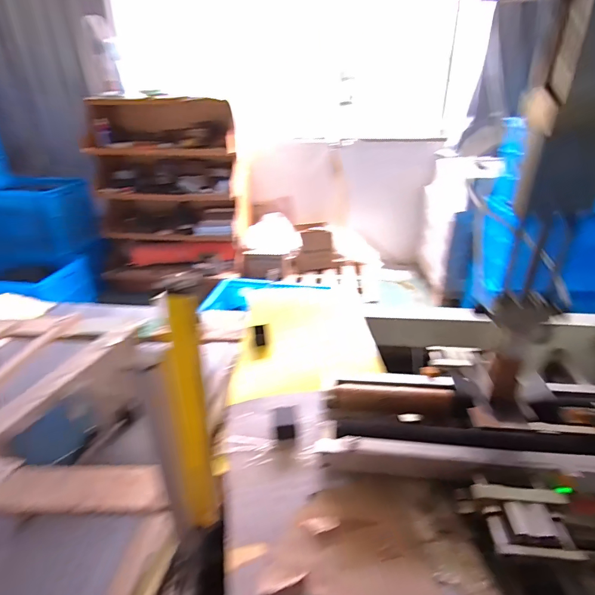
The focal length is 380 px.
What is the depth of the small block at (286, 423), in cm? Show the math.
Edges: (284, 406), (285, 441)
Real size: about 6.2 cm
Apparent size = sqrt((285 - 284)^2 + (441 - 406)^2) = 35 px
Distance from the camera = focal length * real size / apparent size = 380 * 6.2 / 35 = 67.3 cm
